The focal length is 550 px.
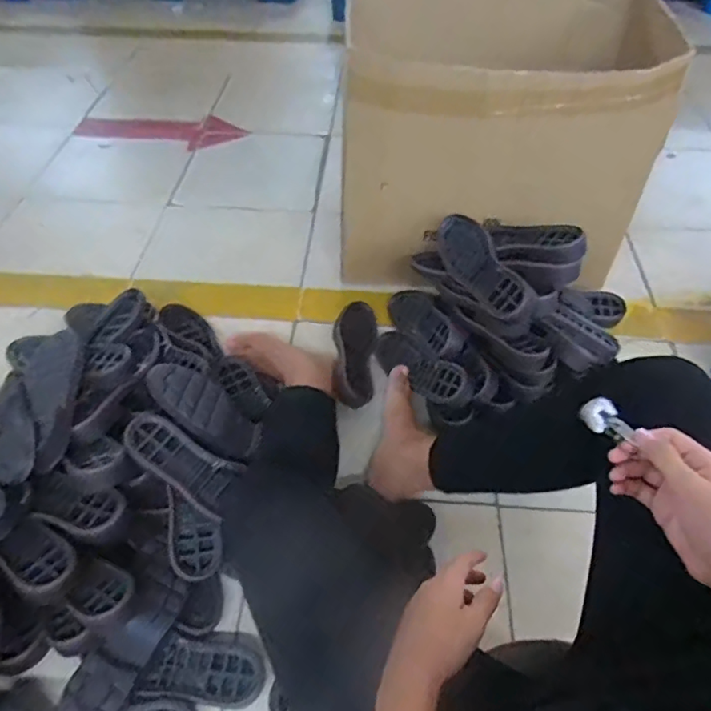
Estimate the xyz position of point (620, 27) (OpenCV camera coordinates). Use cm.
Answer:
(57.1, -70.5, 118.4)

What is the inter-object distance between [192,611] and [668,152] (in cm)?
179.5

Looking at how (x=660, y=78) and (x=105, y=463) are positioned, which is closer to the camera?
(x=105, y=463)

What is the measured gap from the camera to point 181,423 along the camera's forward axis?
83.6 cm

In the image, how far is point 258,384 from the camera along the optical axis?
1020 mm

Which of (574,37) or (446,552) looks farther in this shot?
(574,37)

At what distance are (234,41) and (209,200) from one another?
0.965 meters

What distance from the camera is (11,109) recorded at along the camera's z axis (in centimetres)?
184.0

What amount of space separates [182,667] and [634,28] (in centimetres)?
145.8

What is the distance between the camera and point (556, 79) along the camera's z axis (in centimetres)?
85.7

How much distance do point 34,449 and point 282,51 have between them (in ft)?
6.204

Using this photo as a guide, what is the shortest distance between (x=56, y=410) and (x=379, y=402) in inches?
21.73

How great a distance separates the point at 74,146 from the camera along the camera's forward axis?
1.677 metres

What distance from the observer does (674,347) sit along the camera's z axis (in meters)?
1.172

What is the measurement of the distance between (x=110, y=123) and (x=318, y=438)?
140.4 cm

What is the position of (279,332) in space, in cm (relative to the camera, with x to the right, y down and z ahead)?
(-16.7, -5.0, 121.3)

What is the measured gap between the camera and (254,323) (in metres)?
1.201

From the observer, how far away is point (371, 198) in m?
1.099

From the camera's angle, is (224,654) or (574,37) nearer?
(224,654)

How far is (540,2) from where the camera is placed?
1.208 meters

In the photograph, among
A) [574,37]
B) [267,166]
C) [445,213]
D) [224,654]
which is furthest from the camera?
[267,166]

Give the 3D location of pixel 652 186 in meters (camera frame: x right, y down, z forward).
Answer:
(0.822, -0.466, 1.521)

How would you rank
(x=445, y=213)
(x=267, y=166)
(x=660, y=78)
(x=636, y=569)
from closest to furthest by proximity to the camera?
(x=636, y=569) < (x=660, y=78) < (x=445, y=213) < (x=267, y=166)
